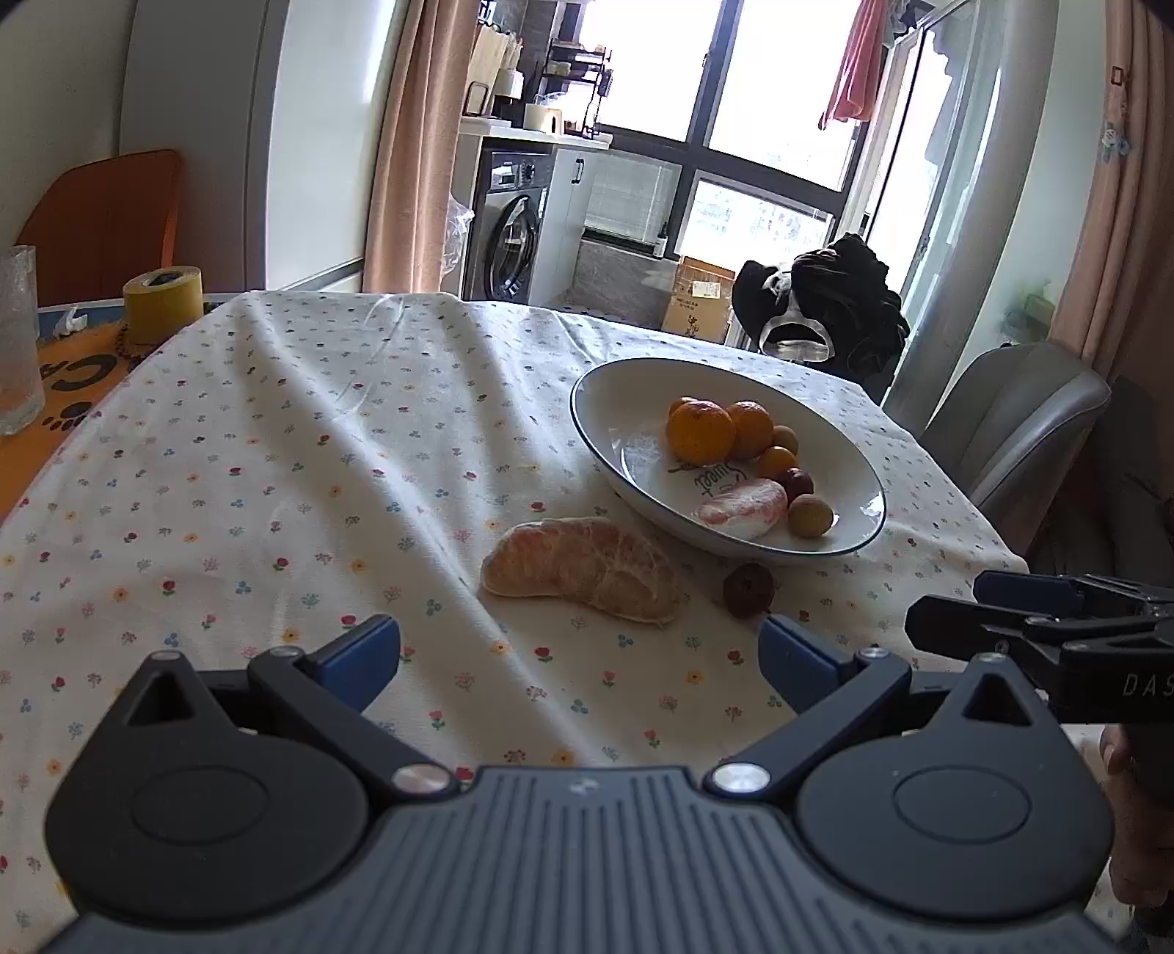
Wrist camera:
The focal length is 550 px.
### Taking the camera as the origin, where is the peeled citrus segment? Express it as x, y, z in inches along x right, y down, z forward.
(0.1, 1.4, 9.6)

